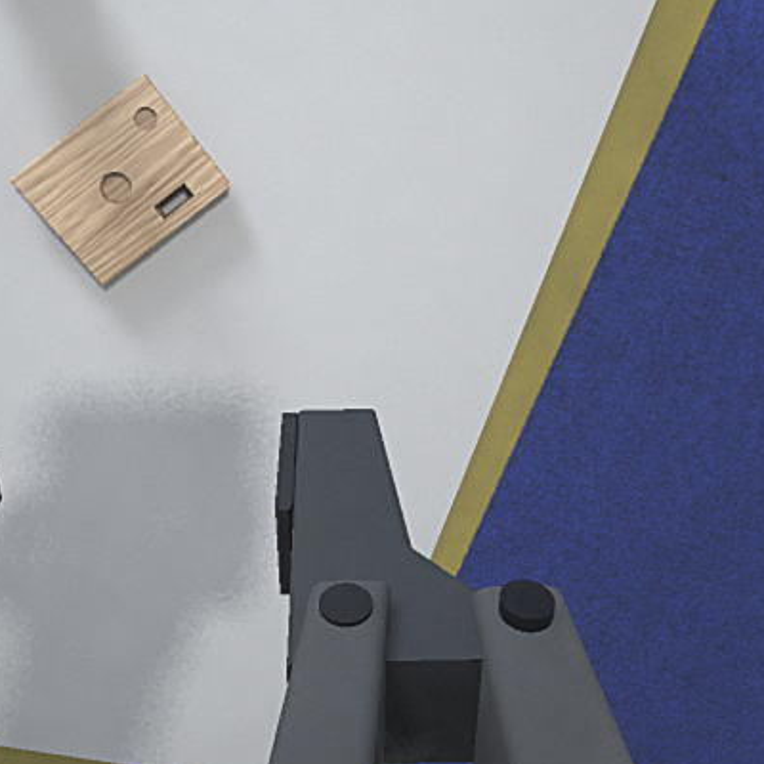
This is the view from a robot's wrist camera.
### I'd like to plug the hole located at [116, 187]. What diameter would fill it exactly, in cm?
1.2 cm.

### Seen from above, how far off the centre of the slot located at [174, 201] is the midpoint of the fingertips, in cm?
0.6 cm.

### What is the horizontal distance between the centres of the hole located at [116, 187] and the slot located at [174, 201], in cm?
2.2 cm.

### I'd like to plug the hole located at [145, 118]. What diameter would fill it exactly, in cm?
0.8 cm.

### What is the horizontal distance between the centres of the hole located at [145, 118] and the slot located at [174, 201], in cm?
3.1 cm.

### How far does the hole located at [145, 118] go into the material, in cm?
0.4 cm.

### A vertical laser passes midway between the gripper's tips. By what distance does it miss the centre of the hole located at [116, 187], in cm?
2.6 cm.

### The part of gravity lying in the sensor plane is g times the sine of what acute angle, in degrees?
23°.

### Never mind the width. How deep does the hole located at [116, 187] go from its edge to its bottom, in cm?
0.6 cm.

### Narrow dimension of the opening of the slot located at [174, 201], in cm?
0.6 cm.

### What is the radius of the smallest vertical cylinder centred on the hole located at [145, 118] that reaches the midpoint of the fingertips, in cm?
3.7 cm.

